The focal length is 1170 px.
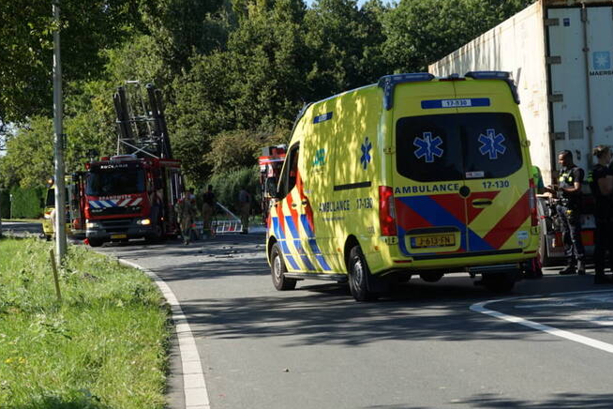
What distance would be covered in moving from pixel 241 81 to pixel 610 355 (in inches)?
2145

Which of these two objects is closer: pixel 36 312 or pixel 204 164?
pixel 36 312

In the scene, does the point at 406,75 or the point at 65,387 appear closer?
the point at 65,387

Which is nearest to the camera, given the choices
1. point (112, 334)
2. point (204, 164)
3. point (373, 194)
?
point (112, 334)

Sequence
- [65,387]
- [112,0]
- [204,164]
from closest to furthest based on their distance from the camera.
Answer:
[65,387]
[112,0]
[204,164]

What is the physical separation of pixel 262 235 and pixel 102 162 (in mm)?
6058

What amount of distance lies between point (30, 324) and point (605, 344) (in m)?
6.09

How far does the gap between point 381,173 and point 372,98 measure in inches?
38.9

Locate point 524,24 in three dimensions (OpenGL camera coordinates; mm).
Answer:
(3384, 2789, -18083)

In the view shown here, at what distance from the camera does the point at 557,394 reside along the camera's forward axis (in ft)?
24.4

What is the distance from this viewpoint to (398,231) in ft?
45.1

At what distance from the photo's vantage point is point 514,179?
1415 cm

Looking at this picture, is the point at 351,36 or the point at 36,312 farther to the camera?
the point at 351,36

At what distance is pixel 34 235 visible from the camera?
45.3 metres

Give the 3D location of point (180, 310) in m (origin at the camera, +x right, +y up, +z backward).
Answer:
(-1.61, -1.35, -15.10)

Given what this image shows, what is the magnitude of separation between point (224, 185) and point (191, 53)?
13.3 meters

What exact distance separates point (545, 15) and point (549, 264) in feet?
13.2

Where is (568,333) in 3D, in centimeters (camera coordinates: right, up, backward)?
(230, -113, -1025)

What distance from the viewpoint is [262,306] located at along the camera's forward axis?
15.1 metres

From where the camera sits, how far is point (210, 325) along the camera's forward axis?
13000 mm

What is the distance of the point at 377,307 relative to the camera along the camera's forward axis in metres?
13.9

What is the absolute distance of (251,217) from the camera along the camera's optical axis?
57256mm

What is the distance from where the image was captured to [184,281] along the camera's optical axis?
20.8 meters
